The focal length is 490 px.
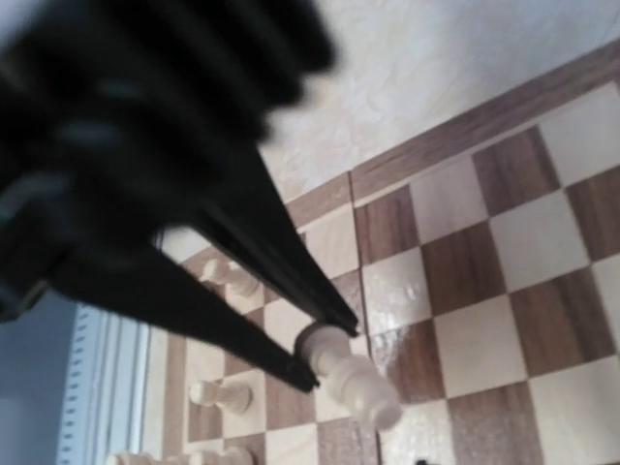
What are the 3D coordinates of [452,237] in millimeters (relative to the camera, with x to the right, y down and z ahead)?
(57, 2, 187)

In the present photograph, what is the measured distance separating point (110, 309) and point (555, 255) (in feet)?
0.455

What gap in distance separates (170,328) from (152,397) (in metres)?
0.239

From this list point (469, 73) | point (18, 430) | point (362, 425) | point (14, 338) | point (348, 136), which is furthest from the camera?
point (14, 338)

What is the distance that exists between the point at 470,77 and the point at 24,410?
51.4 cm

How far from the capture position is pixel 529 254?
0.163 m

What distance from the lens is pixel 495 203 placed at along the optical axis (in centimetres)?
18.0

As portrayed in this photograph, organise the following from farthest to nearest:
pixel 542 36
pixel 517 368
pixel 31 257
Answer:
1. pixel 542 36
2. pixel 517 368
3. pixel 31 257

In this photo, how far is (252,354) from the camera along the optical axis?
0.124 meters

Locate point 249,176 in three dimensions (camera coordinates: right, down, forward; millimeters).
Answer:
(-14, -14, 119)

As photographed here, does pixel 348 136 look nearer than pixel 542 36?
No

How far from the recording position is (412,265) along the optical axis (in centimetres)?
19.4

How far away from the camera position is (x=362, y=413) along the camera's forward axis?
0.370 ft

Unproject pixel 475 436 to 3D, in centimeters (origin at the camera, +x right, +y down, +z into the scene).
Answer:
(5.6, 6.7, 15.2)

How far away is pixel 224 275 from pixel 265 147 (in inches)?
5.08

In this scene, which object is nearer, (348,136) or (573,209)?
(573,209)

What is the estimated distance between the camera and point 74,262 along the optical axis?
100 millimetres

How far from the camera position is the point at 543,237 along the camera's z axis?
162mm

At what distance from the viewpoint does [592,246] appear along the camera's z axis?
0.491 ft

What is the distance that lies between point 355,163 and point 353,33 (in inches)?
4.34

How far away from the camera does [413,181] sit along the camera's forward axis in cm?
21.0

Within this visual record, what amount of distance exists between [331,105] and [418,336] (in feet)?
0.588

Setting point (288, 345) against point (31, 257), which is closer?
point (31, 257)
